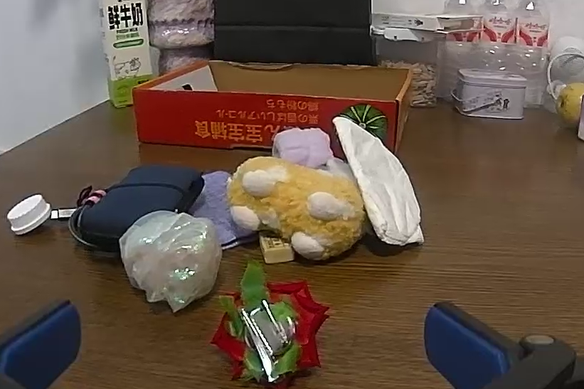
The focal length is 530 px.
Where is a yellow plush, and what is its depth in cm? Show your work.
Pixel: (314, 208)
Endpoints: (228, 192), (362, 226)
Apparent size = √((362 - 228)² + (226 - 192)²) = 138 px
Physical size ≈ 10.0 cm
Depth = focal length × physical size / apparent size = 530 × 10.0 / 138 = 38.4 cm
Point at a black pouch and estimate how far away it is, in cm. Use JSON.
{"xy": [147, 189], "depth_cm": 41.3}
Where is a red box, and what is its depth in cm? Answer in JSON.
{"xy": [223, 106], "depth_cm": 60.4}
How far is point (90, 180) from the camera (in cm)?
55.3
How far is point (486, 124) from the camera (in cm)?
71.3
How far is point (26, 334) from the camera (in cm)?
10.1
